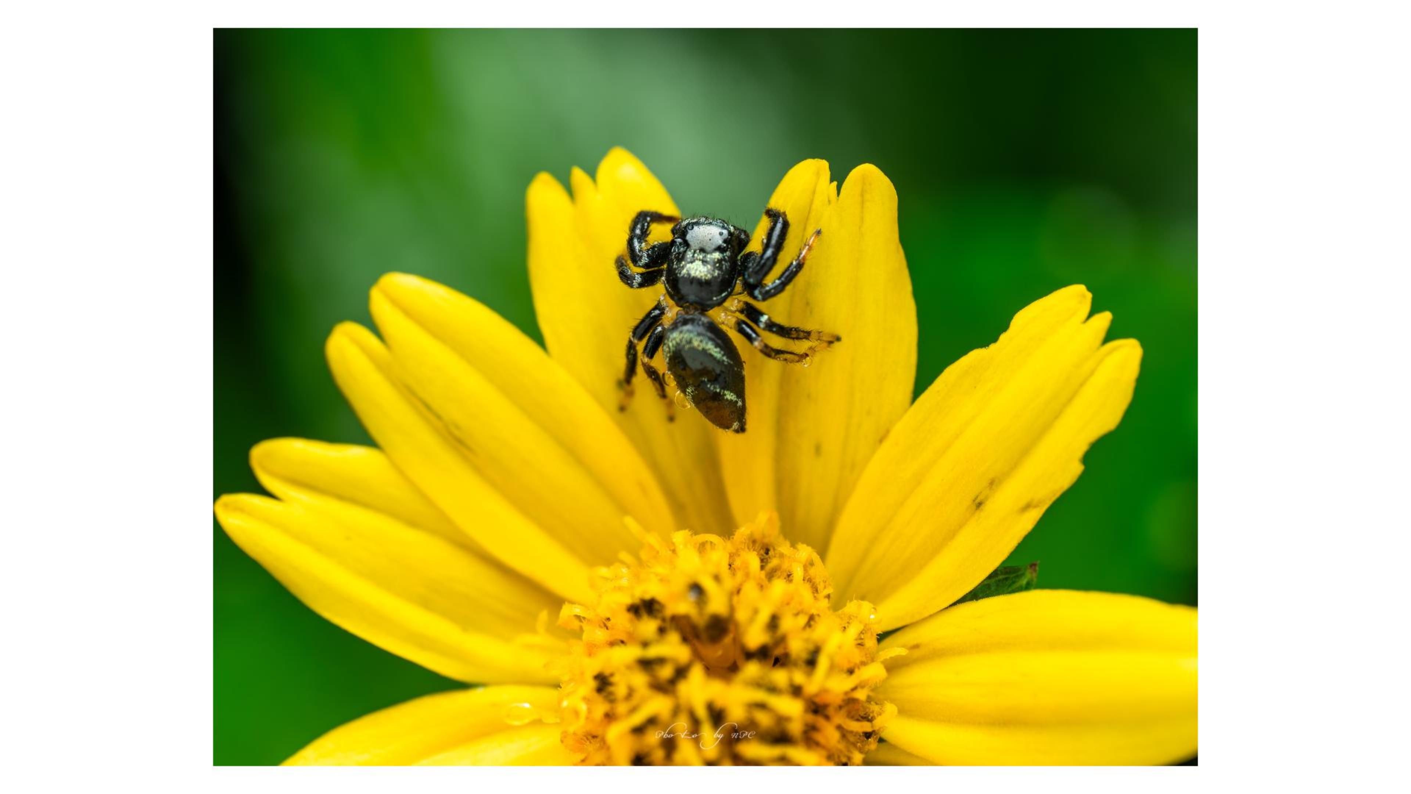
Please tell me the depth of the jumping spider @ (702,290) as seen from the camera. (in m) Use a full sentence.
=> From the viewpoint of this photo, the jumping spider @ (702,290) is 0.048 m away.
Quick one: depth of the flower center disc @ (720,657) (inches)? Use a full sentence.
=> The camera is separated from the flower center disc @ (720,657) by 1.8 in.
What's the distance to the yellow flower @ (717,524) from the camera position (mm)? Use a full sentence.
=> In camera coordinates, the yellow flower @ (717,524) has a depth of 51 mm.
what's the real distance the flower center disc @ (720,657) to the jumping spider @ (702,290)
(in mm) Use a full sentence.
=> The vector from the flower center disc @ (720,657) to the jumping spider @ (702,290) has a length of 10 mm.
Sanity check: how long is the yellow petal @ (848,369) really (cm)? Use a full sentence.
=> The longest measurement of the yellow petal @ (848,369) is around 1.1 cm.
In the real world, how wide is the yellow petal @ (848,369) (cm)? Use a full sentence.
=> Side to side, the width of the yellow petal @ (848,369) is about 0.4 cm.
